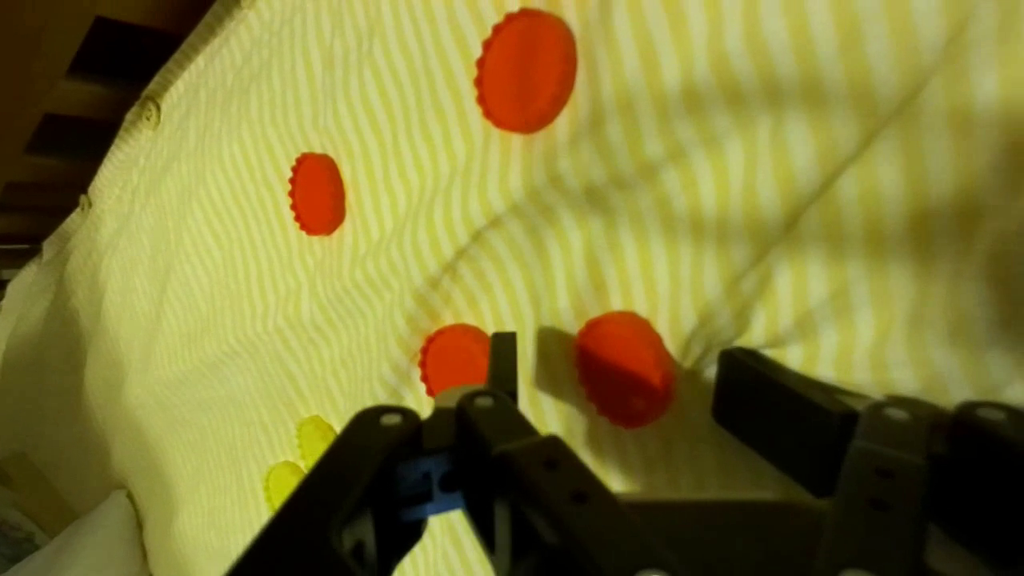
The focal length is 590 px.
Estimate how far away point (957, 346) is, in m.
0.112
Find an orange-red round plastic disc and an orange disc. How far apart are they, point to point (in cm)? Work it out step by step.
Orange-red round plastic disc: at (318, 186), depth ~ 23.2 cm
Orange disc: at (524, 82), depth ~ 16.6 cm
Gap in the image plane ~ 8.2 cm
Depth gap = 23.2 - 16.6 = 6.6 cm
Total distance = sqrt(gap in the image plane**2 + depth gap**2) = sqrt(8.2**2 + 6.6**2) = 10.5 cm
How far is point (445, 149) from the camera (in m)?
0.188
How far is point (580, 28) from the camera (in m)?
0.153
